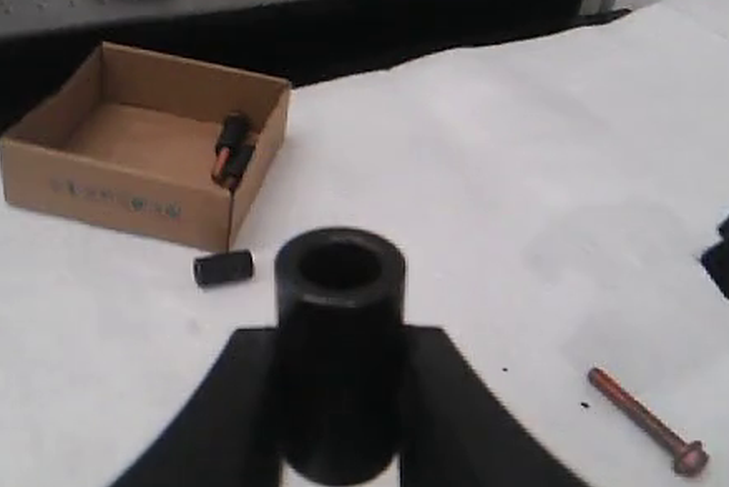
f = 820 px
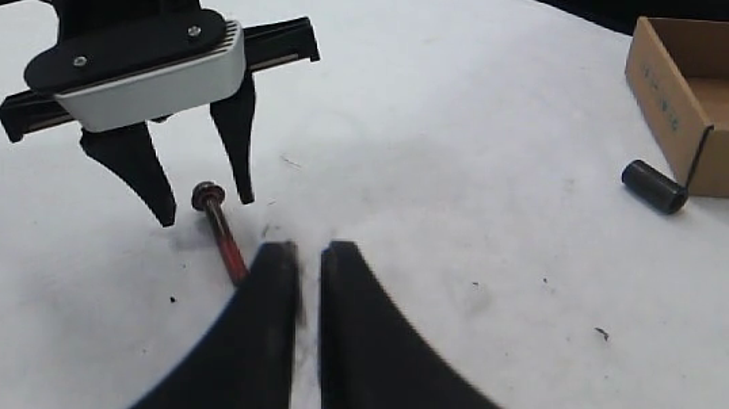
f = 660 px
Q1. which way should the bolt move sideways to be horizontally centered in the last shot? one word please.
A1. Right.

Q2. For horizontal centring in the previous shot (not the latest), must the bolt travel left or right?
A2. Left.

